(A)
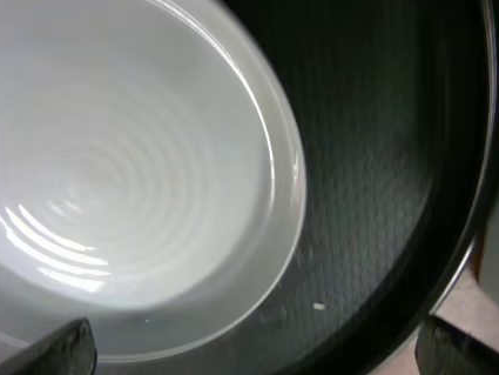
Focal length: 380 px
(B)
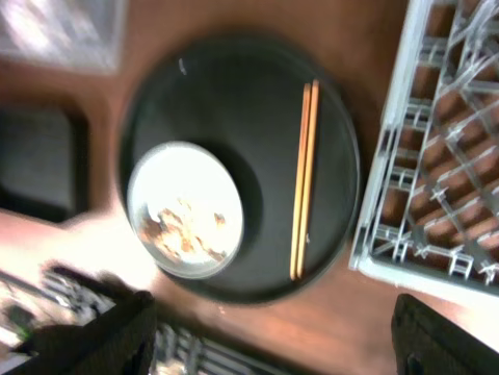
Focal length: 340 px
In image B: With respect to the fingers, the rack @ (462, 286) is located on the right.
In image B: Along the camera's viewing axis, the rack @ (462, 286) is 0.353 meters out.
